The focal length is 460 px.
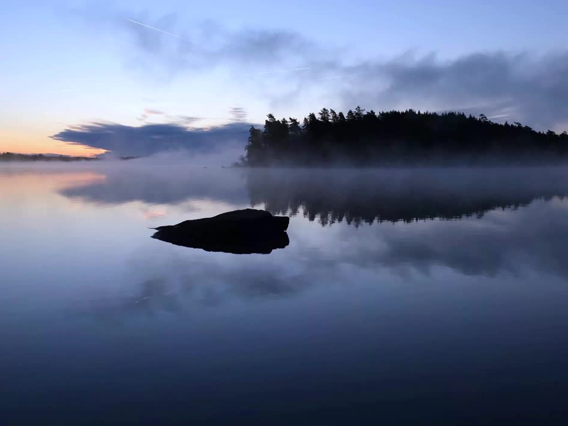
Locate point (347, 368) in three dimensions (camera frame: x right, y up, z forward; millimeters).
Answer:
(1289, -3177, 9461)

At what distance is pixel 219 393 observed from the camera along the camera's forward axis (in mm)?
8411

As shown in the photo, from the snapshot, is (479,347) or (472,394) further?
(479,347)

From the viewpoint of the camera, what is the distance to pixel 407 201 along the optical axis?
160 ft

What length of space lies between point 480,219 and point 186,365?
2945 centimetres

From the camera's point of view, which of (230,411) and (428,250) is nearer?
(230,411)

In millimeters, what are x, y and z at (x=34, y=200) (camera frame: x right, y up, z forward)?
(-26443, 1306, 48005)

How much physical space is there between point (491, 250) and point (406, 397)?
1572 cm

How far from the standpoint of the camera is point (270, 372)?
923 cm

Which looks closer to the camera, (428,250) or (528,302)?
(528,302)

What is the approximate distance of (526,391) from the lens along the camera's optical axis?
8459mm

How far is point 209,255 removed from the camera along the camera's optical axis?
2073 centimetres

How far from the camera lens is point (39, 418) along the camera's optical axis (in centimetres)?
751

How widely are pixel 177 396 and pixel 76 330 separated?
4600 mm

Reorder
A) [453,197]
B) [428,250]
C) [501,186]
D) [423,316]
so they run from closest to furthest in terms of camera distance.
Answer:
[423,316] < [428,250] < [453,197] < [501,186]

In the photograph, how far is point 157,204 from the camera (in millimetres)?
45457

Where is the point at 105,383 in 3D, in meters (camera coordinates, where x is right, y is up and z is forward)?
(-3.41, -3.25, 8.67)

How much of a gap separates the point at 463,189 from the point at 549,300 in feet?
192

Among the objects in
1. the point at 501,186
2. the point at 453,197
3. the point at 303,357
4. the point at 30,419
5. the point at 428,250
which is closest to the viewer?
the point at 30,419

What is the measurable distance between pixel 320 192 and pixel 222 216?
4154 centimetres

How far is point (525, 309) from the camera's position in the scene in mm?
13126

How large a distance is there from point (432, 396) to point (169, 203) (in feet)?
137

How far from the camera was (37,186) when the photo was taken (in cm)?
7366
